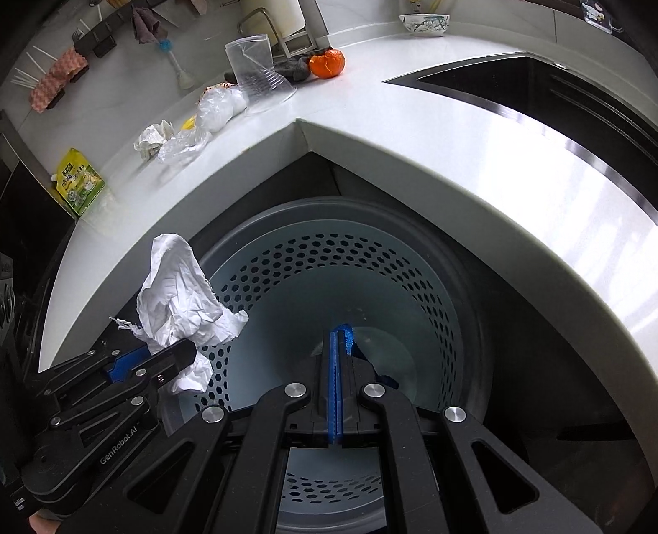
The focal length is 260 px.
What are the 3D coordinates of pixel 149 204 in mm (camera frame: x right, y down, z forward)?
(-180, -65, 208)

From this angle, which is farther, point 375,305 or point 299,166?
point 375,305

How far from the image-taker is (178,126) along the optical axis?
40.6 centimetres

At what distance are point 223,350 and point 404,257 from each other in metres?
0.215

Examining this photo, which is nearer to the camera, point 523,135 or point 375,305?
point 523,135

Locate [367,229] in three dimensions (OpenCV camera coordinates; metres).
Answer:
(0.032, -0.032, 0.213)

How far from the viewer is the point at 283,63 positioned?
0.895 feet

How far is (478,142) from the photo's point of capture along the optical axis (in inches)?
4.56

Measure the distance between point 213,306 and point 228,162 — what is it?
11.7 cm

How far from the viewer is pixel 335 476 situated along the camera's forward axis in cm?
18.3

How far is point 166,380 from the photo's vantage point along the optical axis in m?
0.112

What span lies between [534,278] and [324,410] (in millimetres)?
102

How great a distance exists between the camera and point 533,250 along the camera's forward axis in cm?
8.0

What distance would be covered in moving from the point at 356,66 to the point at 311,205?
8.93 inches

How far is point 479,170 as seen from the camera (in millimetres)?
104

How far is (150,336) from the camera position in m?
0.118

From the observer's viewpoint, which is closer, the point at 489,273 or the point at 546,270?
the point at 546,270
